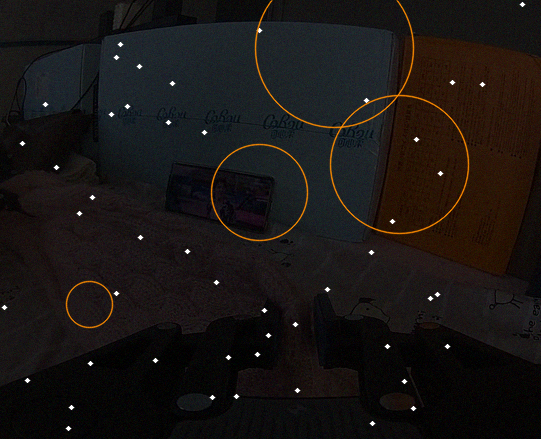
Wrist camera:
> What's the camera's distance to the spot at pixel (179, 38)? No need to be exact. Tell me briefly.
I'd estimate 442 mm.
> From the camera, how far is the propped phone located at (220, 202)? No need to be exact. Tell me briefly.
The camera is 469 mm from the propped phone located at (220, 202).
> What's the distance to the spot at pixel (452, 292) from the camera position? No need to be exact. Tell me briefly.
The camera is 304 mm from the spot at pixel (452, 292).
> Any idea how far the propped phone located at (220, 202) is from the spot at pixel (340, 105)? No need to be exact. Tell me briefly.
About 204 mm.
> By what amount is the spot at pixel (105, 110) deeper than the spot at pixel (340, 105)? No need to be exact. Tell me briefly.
129 mm, approximately.
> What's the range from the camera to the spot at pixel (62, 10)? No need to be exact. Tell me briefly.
The depth is 1791 mm.
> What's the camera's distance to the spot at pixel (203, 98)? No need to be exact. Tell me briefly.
457 mm or so.
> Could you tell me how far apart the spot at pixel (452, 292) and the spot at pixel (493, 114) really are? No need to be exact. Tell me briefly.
approx 223 mm
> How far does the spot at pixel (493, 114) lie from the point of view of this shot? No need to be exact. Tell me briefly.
340 mm or so.
